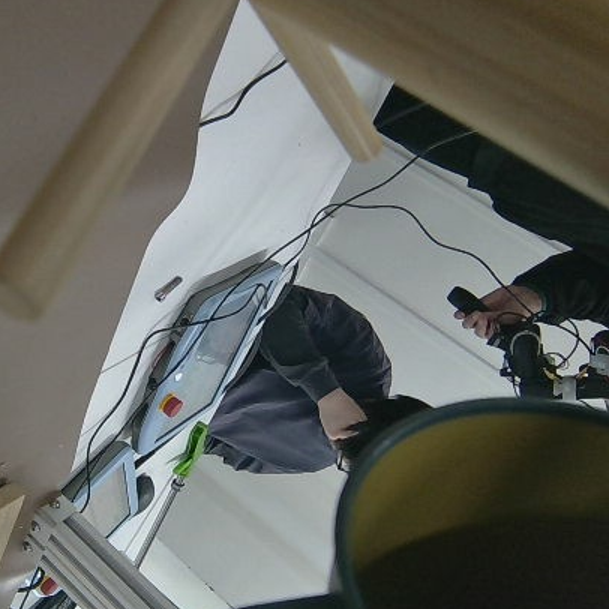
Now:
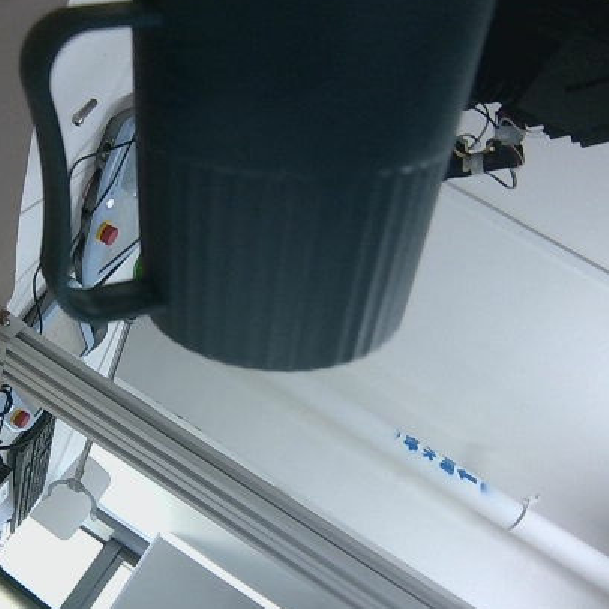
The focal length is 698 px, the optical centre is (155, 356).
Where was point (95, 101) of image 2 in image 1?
[179, 279]
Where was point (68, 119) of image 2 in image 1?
[150, 293]
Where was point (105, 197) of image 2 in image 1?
[175, 370]
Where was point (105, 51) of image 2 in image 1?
[198, 233]
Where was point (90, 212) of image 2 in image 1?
[157, 382]
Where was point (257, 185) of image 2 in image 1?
moved
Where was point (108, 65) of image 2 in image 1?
[198, 245]
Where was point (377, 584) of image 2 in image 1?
out of view
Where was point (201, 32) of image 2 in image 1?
moved
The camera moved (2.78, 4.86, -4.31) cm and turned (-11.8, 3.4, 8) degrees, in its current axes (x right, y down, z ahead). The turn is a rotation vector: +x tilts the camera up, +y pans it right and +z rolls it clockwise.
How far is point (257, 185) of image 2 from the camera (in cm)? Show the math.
Same point in image 1: it moved, so can't triangulate
Depth by eye: about 14.9 cm
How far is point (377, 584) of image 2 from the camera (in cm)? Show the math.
Same point in image 1: out of view, so can't triangulate
Depth by eye: about 60.2 cm
